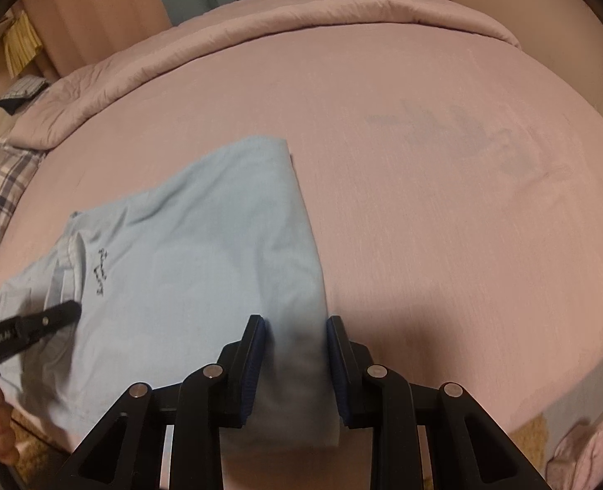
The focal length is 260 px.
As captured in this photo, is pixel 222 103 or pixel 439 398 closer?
pixel 439 398

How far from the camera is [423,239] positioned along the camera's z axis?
0.419 ft

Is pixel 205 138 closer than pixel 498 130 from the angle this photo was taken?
No

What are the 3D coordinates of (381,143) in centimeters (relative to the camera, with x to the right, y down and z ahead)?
(5.9, -7.7, 17.4)

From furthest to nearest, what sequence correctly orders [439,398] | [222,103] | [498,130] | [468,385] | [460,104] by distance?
[222,103] → [460,104] → [498,130] → [468,385] → [439,398]

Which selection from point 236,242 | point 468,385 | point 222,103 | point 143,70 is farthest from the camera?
point 143,70

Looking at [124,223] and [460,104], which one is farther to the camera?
[460,104]

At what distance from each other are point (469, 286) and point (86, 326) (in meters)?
0.244

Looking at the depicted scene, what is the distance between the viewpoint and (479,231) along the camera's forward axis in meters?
0.123

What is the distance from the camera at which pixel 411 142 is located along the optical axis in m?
0.169

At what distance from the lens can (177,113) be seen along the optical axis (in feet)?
0.944

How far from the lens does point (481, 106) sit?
0.187 meters

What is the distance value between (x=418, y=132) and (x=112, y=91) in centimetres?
76.3

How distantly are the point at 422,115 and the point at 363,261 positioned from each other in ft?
0.512

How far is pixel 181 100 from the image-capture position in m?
0.314

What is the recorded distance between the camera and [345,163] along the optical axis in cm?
16.8

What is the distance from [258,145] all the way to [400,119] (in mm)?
124

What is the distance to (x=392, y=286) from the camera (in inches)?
4.65

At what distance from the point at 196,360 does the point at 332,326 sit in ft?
0.227

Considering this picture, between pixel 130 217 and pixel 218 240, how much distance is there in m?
0.077

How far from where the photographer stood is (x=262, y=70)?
30.3 cm

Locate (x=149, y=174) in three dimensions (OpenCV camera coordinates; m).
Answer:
(-0.155, -0.075, 0.222)

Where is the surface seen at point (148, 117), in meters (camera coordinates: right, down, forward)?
(-0.241, -0.207, 0.317)
